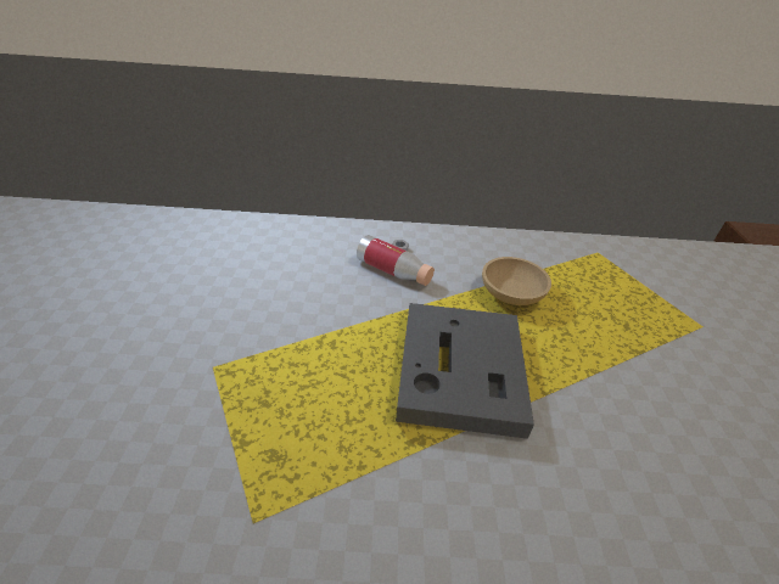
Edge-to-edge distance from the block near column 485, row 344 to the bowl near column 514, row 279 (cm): 2.8
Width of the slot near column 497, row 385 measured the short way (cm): 1.9
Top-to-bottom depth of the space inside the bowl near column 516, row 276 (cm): 2.6
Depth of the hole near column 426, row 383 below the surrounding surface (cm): 1.3
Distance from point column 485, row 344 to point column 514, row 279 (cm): 17.8
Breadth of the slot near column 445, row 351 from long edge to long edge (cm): 1.5
